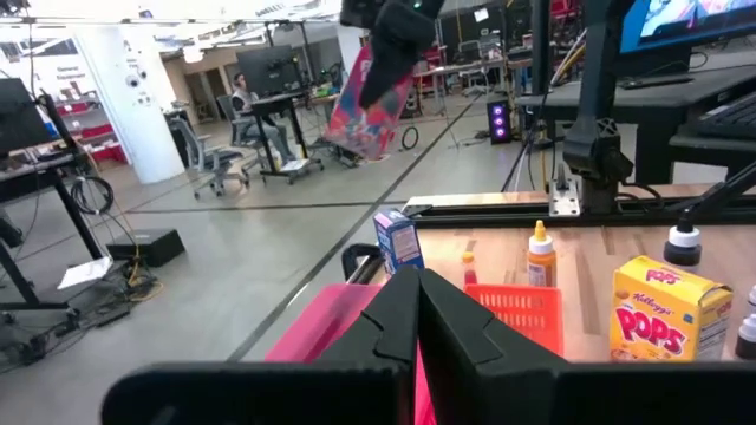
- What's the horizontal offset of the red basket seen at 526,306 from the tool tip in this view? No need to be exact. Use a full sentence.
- The side offset from the fingertips to the red basket seen at 526,306 works out to 16 centimeters to the right.
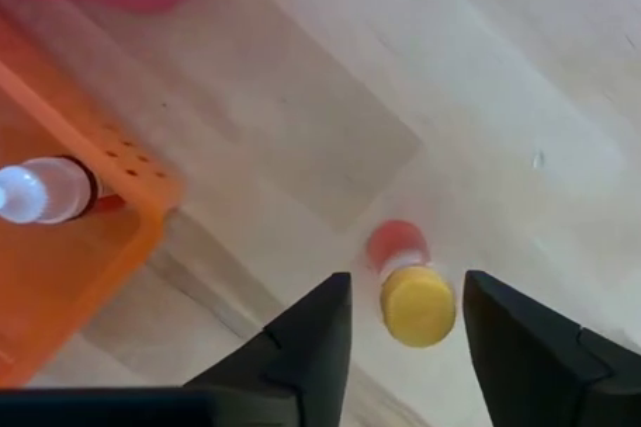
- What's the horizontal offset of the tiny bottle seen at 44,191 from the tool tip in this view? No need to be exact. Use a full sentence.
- The side offset from the fingertips to the tiny bottle seen at 44,191 works out to 9 centimeters to the left.
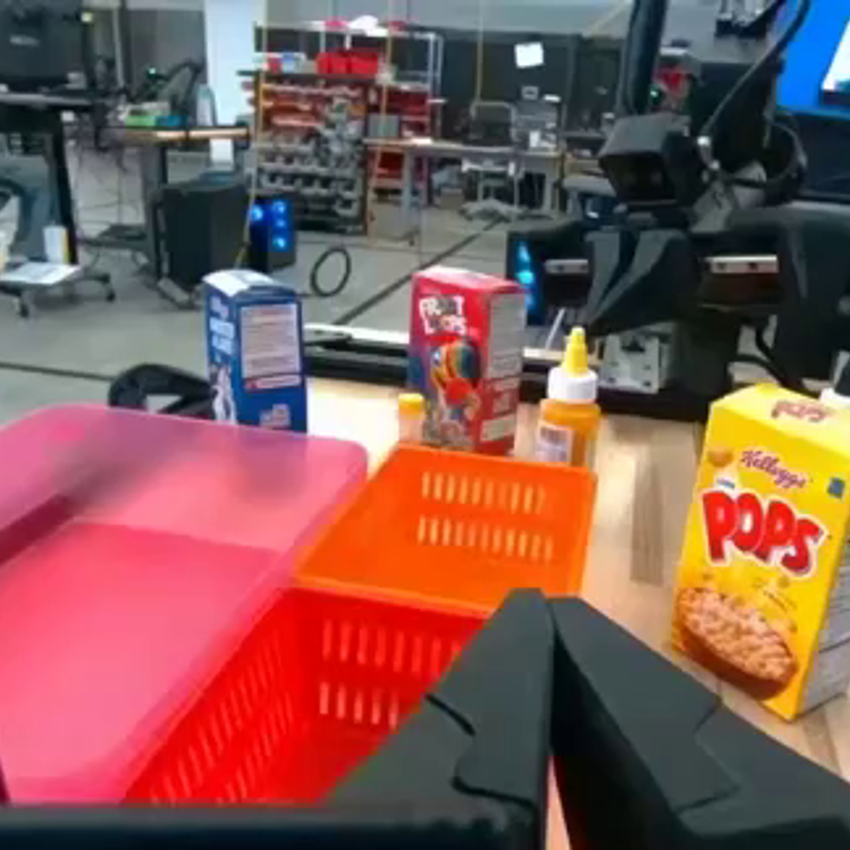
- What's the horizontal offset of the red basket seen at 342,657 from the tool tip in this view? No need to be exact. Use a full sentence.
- The side offset from the fingertips to the red basket seen at 342,657 works out to 6 centimeters to the left.
